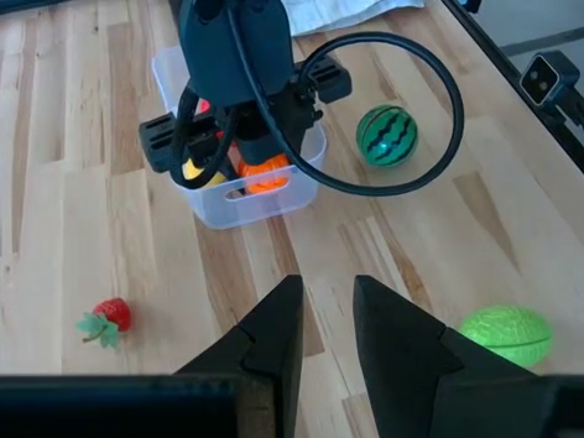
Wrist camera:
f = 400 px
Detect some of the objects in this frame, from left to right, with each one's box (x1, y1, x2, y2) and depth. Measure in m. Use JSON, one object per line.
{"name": "red toy strawberry", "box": [77, 297, 132, 348], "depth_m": 0.338}
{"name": "clear plastic container", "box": [152, 47, 327, 229], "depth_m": 0.358}
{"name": "green watermelon ball", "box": [459, 306, 552, 367], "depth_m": 0.300}
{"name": "small black camera", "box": [520, 51, 580, 108], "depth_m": 0.438}

